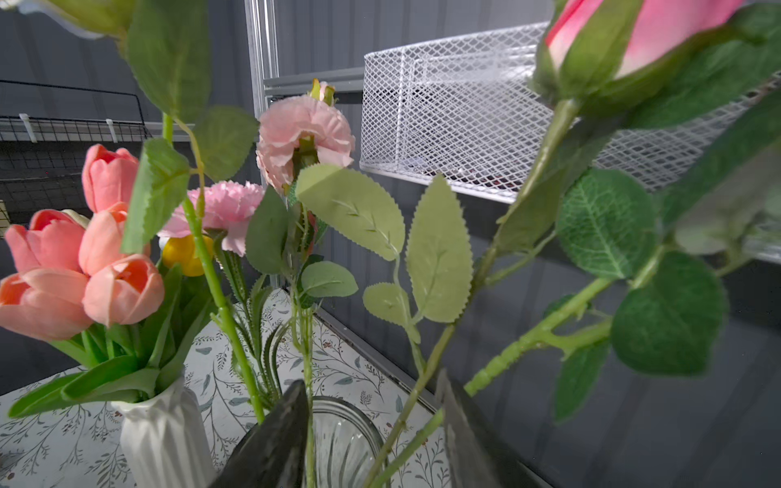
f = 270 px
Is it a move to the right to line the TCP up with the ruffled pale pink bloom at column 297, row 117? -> no
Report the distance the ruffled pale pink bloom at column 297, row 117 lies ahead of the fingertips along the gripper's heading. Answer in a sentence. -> The forward offset of the ruffled pale pink bloom at column 297, row 117 from the gripper's fingertips along the approach axis is 5.9 inches.
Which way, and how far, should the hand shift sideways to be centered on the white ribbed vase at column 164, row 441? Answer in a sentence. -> The lateral move that lines the hand up with the white ribbed vase at column 164, row 441 is 7.5 inches left.
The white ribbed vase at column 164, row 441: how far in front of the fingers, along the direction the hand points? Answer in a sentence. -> Counting only the direction the gripper points, the white ribbed vase at column 164, row 441 is ahead of the jaw tips by 3.0 inches.
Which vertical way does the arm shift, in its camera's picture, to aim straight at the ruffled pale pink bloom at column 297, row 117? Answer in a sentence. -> Going by the hand-eye camera, the hand must shift toward the ruffled pale pink bloom at column 297, row 117 up.
